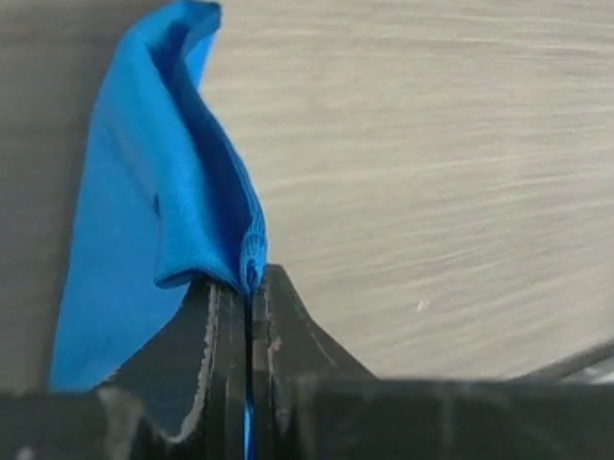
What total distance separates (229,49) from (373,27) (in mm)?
101

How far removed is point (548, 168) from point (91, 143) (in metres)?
0.399

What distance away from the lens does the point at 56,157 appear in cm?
30.7

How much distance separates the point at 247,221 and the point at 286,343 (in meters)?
0.061

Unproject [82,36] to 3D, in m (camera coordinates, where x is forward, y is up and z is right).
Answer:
(0.298, 0.085, -0.098)

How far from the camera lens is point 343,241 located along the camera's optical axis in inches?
17.41

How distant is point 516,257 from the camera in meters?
0.579

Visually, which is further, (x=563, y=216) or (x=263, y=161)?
(x=563, y=216)

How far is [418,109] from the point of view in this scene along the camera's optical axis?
451 millimetres

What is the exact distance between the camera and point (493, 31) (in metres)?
0.476

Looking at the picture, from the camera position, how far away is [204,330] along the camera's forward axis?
0.337ft

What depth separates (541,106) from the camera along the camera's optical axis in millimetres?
539

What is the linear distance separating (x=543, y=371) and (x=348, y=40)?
0.406 metres

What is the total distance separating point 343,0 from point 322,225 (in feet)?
0.432

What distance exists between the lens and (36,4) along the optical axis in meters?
0.281

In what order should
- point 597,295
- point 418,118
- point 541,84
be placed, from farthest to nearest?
point 597,295 → point 541,84 → point 418,118

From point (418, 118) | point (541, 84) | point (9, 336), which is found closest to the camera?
point (9, 336)

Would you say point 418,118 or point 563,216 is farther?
point 563,216

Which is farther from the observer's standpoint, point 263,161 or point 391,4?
point 391,4

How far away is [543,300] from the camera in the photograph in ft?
2.056

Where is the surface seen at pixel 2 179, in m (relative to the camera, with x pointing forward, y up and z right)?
(0.294, 0.022, -0.132)

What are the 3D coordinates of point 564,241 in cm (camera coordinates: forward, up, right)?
(62.0, -0.9, 22.1)
